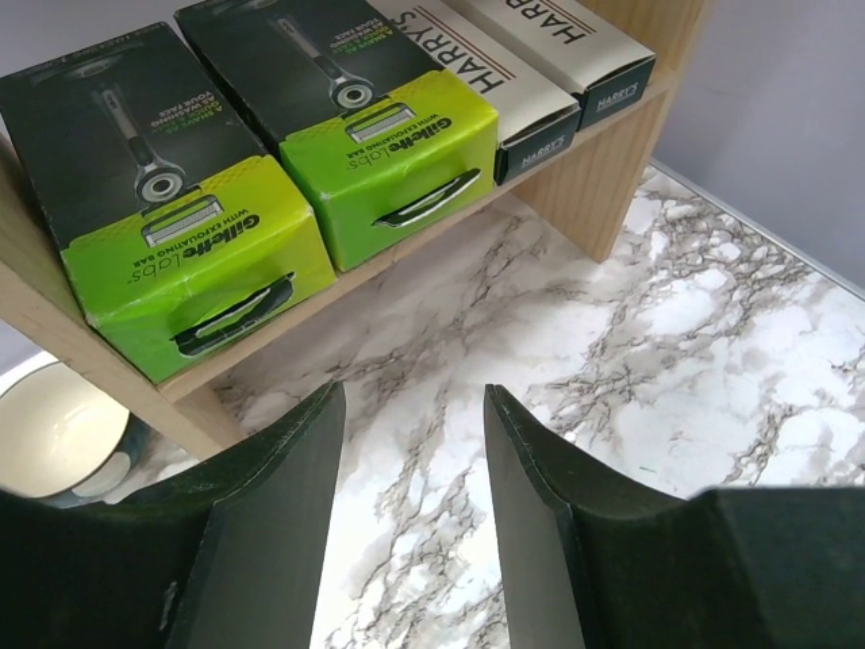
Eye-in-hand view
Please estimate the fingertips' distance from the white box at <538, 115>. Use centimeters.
Roughly 19.4 centimetres.
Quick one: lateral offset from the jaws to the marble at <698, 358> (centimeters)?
24.6 centimetres to the right.
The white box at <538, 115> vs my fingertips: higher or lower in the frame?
Higher.
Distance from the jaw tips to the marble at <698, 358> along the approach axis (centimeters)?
Roughly 20.8 centimetres.
